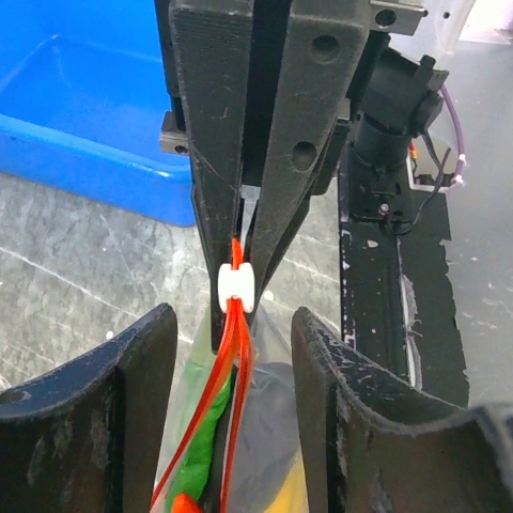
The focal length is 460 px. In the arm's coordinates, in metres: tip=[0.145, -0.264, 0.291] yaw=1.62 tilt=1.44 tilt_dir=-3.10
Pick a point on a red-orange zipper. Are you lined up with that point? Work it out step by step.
Red-orange zipper: at (231, 348)
Going straight down, the gripper lands at: (232, 320)
Error right in the picture: about 0.000 m
Error up in the picture: about -0.006 m
Picture right, in the arm's axes = (cos(yaw), sin(yaw)) = (cos(1.62), sin(1.62)) = (-0.049, 0.999)
Picture up, in the arm's axes = (-sin(yaw), cos(yaw)) = (-0.999, -0.049)
Move = error right * picture right + error up * picture up = 0.000 * (-0.049, 0.999) + (-0.006) * (-0.999, -0.049) = (0.006, 0.000) m
Target = tip + move = (0.145, -0.264) + (0.006, 0.000) = (0.151, -0.264) m
Distance to move = sqrt(0.006^2 + 0.000^2) = 0.006 m
Lined up (within 0.02 m)? 0.006 < 0.02, so yes
